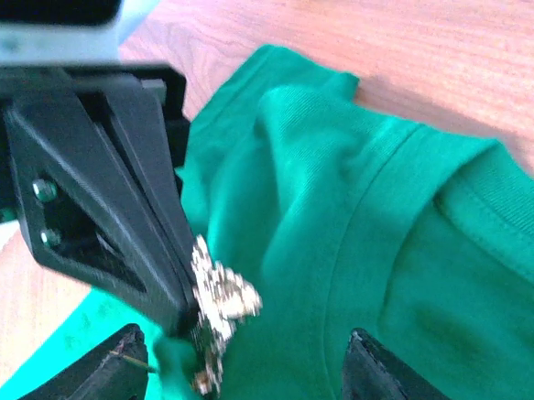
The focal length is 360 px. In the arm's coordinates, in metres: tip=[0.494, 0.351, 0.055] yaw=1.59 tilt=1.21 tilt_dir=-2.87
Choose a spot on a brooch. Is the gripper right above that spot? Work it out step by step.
Brooch: pixel (220, 297)
Spot straight below the gripper: (246, 339)
Offset right in the picture ~ 0.005 m, ignoring height (the point only appears left of the landing spot because of the viewpoint)
Offset up in the picture ~ 0.004 m
Picture right, in the arm's axes = (cos(yaw), sin(yaw)) = (cos(1.59), sin(1.59)) = (-0.019, 1.000)
Picture up, in the arm's axes = (-sin(yaw), cos(yaw)) = (-1.000, -0.019)
Move = offset right * picture right + offset up * picture up = 0.005 * (-0.019, 1.000) + 0.004 * (-1.000, -0.019) = (-0.004, 0.005) m
Target = tip + move = (0.494, 0.351) + (-0.004, 0.005) = (0.490, 0.356) m
Distance to move = sqrt((-0.004)**2 + 0.005**2) = 0.006 m
Lined up (within 0.02 m)? 0.006 < 0.02, so yes
